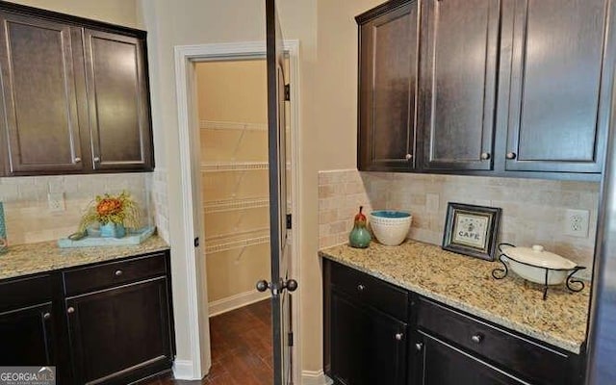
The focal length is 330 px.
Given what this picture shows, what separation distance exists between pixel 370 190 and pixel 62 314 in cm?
199

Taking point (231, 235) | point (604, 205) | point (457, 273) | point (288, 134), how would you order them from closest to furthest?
point (604, 205) < point (457, 273) < point (288, 134) < point (231, 235)

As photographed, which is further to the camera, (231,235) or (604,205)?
(231,235)

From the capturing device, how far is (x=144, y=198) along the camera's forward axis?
256cm

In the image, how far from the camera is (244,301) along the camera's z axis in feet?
10.9

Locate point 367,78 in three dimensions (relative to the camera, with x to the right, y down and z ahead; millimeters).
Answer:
(362, -698, 2002)

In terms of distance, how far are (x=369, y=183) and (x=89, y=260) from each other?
1777mm

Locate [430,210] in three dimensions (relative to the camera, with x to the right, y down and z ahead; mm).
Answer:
(778, 113, 2072)

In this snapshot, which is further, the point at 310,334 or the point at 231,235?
the point at 231,235

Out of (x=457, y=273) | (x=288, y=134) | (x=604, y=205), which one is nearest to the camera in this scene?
(x=604, y=205)

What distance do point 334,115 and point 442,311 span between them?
121 cm

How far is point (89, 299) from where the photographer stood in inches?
76.6

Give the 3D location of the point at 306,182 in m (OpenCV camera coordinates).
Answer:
(-0.01, -0.06, 1.93)

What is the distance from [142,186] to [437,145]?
2149 millimetres

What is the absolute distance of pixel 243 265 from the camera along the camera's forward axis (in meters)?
3.30

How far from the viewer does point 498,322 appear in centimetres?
121

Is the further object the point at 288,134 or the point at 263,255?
the point at 263,255

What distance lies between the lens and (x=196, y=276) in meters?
2.16

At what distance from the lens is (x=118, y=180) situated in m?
2.46

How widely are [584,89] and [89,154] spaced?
8.48ft

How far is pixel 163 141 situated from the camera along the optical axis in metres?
2.14

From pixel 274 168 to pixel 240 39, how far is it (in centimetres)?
107

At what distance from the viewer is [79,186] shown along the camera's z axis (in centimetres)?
234
